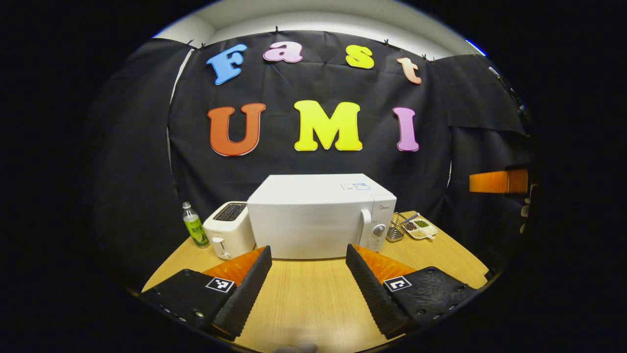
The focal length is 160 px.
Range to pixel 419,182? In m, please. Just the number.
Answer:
0.799
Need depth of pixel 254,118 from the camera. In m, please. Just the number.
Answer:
0.645
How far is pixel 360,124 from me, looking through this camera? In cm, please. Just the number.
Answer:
71.5
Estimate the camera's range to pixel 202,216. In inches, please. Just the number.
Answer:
27.1
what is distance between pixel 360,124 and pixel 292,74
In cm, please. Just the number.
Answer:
45.9
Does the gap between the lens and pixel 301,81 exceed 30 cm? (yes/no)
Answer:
yes
